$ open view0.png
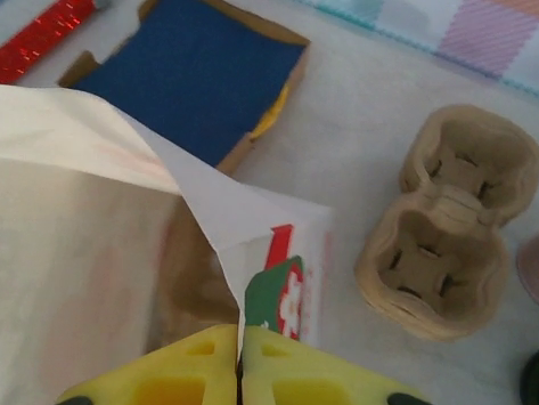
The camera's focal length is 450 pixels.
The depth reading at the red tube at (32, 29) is 51.5 cm.
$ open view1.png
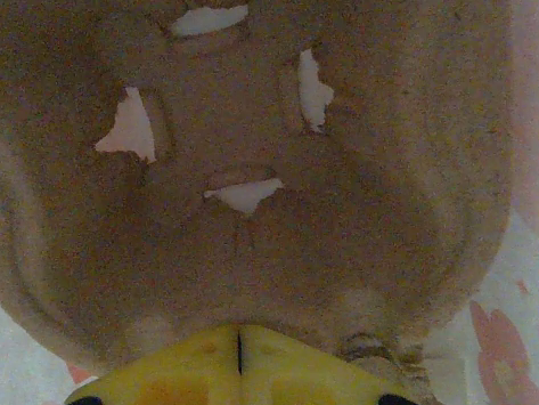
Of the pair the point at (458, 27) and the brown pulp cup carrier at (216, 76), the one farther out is the brown pulp cup carrier at (216, 76).
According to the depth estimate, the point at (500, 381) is 14.9 cm from the camera.
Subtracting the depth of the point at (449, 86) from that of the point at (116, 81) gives 2.2 cm.
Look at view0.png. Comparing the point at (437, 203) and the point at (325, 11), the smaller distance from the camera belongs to the point at (437, 203).
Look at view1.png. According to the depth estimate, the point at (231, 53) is 11.7 cm from the camera.
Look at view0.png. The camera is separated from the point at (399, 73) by 57.3 cm.
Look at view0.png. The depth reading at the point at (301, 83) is 55.3 cm.
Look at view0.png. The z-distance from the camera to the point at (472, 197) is 40.1 cm.
